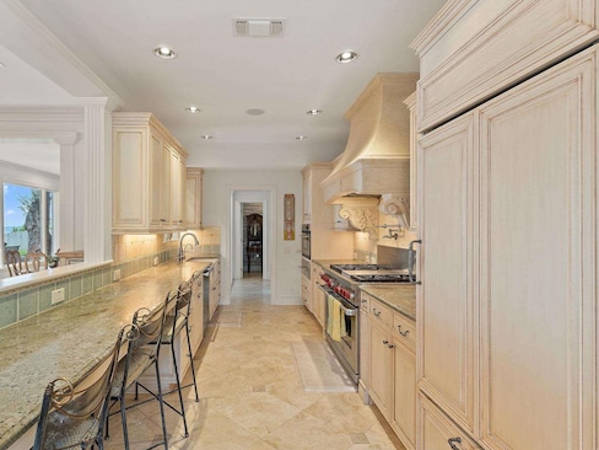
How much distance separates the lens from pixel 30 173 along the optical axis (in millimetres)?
6388

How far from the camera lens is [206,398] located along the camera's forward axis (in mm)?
2595

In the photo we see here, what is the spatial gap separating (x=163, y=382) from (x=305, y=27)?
2.95 meters

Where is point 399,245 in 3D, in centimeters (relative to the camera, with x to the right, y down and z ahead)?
(102, 21, 362)

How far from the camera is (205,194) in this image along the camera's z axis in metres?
5.86

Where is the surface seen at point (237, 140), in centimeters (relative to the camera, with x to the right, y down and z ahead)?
(-99, -130, 507)

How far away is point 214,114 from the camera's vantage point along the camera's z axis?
3776 millimetres

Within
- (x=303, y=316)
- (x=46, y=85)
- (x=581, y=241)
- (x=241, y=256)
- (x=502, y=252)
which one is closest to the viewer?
(x=581, y=241)

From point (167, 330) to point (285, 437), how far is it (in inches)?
41.7

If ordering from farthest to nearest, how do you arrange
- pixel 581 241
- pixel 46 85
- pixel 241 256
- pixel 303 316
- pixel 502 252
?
pixel 241 256 > pixel 303 316 > pixel 46 85 > pixel 502 252 > pixel 581 241

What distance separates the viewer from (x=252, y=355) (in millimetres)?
3531

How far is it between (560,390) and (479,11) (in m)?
1.27

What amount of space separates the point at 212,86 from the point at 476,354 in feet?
9.25

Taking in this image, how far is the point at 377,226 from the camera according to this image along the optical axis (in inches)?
152

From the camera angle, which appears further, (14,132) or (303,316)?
(303,316)

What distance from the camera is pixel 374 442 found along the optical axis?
88.2 inches

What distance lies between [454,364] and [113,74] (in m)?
3.12

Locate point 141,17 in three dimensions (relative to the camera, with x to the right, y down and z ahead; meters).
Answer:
(-0.97, -1.26, 1.93)

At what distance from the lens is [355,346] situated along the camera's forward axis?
9.43 feet

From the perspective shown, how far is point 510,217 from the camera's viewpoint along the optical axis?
1184 millimetres

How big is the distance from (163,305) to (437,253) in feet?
5.20

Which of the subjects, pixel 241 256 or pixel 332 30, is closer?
pixel 332 30

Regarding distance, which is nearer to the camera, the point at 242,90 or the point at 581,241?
the point at 581,241
